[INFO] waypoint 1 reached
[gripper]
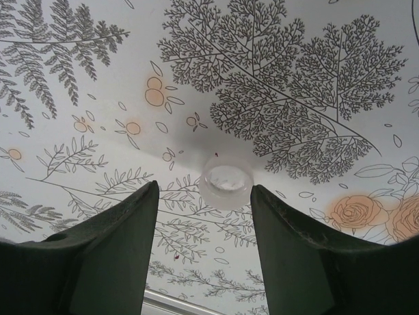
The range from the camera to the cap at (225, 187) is 17 cm.
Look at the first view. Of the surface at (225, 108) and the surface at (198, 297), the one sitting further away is the surface at (198, 297).
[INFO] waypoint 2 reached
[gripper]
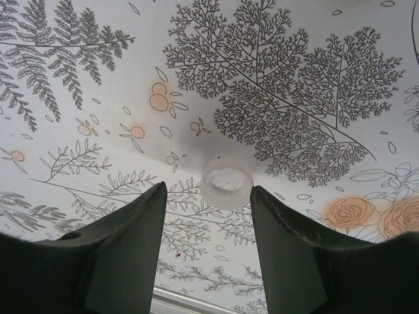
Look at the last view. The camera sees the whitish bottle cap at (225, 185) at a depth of 17 cm.
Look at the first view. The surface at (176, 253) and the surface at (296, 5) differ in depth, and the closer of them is the surface at (296, 5).
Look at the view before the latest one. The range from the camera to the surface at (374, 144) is 15 cm.
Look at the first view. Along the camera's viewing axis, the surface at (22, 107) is 16 cm out.
